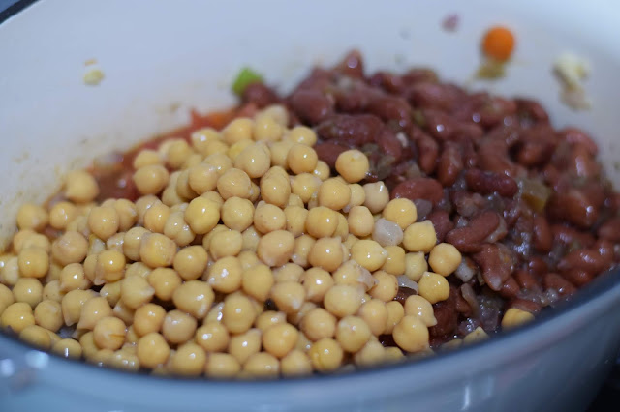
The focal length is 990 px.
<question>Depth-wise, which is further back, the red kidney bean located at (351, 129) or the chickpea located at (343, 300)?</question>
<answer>It would be the red kidney bean.</answer>
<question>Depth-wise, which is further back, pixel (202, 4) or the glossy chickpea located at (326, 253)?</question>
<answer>It would be pixel (202, 4).</answer>
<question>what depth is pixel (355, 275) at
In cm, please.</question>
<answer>Around 26.5 cm.</answer>
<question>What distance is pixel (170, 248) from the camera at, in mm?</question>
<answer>Roughly 268 mm from the viewpoint.</answer>
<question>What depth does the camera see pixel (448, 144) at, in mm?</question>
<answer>The camera is 309 mm from pixel (448, 144).</answer>
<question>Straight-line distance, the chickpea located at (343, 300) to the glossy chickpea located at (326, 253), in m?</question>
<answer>About 0.015 m.</answer>
